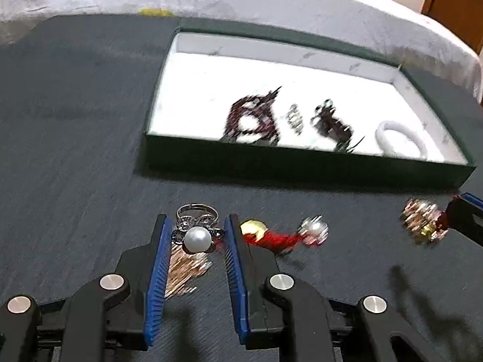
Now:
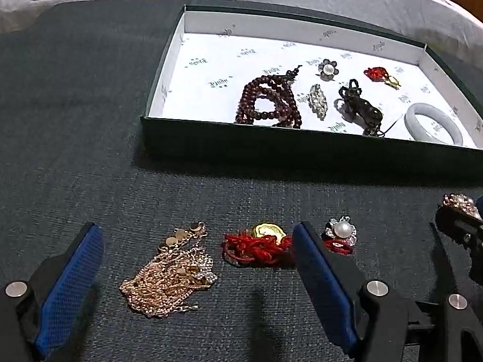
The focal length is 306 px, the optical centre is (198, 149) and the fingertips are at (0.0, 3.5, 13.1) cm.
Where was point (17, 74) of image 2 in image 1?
[17, 85]
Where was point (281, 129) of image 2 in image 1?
[261, 145]
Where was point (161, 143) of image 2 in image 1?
[160, 156]
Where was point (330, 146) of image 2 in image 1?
[304, 159]
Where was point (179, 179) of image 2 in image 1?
[175, 187]
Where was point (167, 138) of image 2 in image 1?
[165, 152]
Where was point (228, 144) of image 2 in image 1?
[216, 157]
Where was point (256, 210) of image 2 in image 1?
[240, 213]
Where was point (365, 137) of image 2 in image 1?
[336, 152]
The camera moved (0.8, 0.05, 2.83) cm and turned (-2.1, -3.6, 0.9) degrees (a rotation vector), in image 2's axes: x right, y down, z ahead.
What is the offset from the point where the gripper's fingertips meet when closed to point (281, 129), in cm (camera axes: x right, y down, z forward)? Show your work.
Same point in image 1: (261, 145)
Lens distortion: small
Corrected for the turn = (261, 145) rotated by (2.1, 3.6, -0.9) degrees = (281, 132)
Parallax in y = 132 - 129 = 3 px, too small to triangulate
Depth by eye ≈ 17.0 cm
Right of the camera = (x - centre x) * depth / focal length = (281 - 198) * 17.0 / 306 = 4.6 cm
Down from the camera = (y - centre y) * depth / focal length = (129 - 149) * 17.0 / 306 = -1.1 cm
Offset = (right, down, depth) - fingertips = (4.6, -1.1, 17.0) - (0.0, 3.5, 13.1) = (4.6, -4.6, 3.9) cm
Would closing now pinch that exact spot? no
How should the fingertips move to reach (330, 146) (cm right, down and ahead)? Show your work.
Same point in image 1: (304, 159)
Lens distortion: small
Corrected for the turn = (304, 159) rotated by (2.1, 3.6, -0.9) degrees = (326, 146)
Parallax in x = 326 - 330 = -4 px, too small to triangulate
Depth by eye ≈ 17.6 cm
Right of the camera ≈ 8.1 cm
Down from the camera ≈ -0.2 cm
Offset = (right, down, depth) - fingertips = (8.1, -0.2, 17.6) - (0.0, 3.5, 13.1) = (8.1, -3.7, 4.5) cm
Would closing now pinch that exact spot? no
